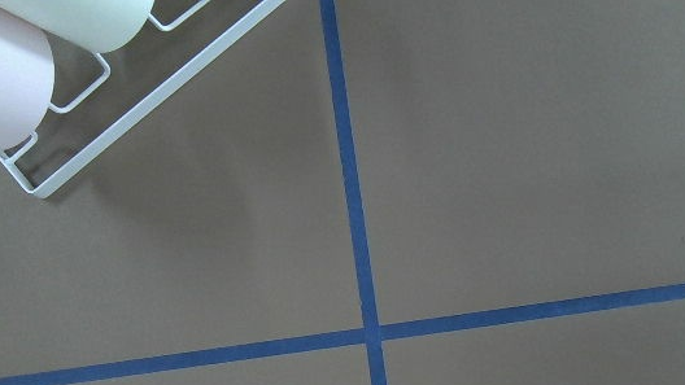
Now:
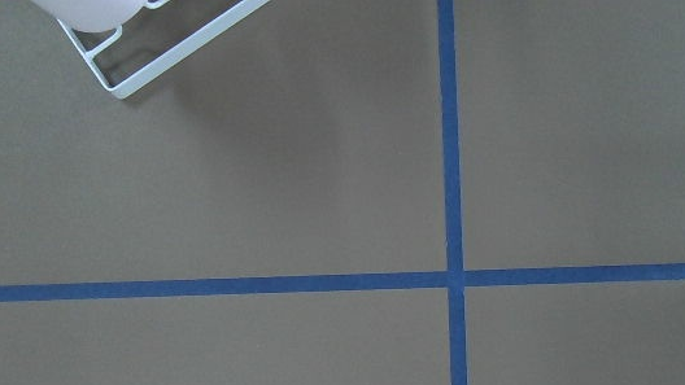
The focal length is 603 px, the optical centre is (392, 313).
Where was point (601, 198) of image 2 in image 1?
[501, 244]
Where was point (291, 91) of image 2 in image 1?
[200, 174]
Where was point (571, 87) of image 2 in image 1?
[462, 143]
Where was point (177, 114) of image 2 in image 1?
[96, 207]
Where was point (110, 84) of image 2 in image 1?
[32, 186]
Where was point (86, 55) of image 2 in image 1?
[7, 162]
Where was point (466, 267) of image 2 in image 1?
[381, 322]
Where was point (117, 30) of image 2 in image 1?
[33, 136]
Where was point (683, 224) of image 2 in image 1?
[580, 261]
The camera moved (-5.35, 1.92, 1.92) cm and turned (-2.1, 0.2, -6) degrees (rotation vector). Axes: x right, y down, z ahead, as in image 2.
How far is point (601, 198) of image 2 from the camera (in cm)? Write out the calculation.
In image 1: (501, 244)
Lens distortion: small
Without the rotation = (501, 244) rotated by (2.1, -0.2, 6) degrees = (507, 233)
Parallax in x = 507 - 601 = -94 px
Pixels from centre = 507 - 392 = 115 px
Depth = (focal length × move right - pixels from centre × move ahead) / parallax = (603 × (-5.35) - 115 × 1.92) / (-94) = (-3226.05 - 220.8) / (-94) = -3446.85 / (-94) = 36.7 cm
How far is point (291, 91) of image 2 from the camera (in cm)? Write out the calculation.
In image 1: (200, 174)
Lens distortion: small
Without the rotation = (200, 174) rotated by (2.1, -0.2, 6) degrees = (213, 131)
Parallax in x = 213 - 291 = -78 px
Pixels from centre = 213 - 392 = -179 px
Depth = (focal length × move right - pixels from centre × move ahead) / parallax = (603 × (-5.35) - (-179) × 1.92) / (-78) = (-3226.05 - (-343.68)) / (-78) = -2882.37 / (-78) = 37.0 cm
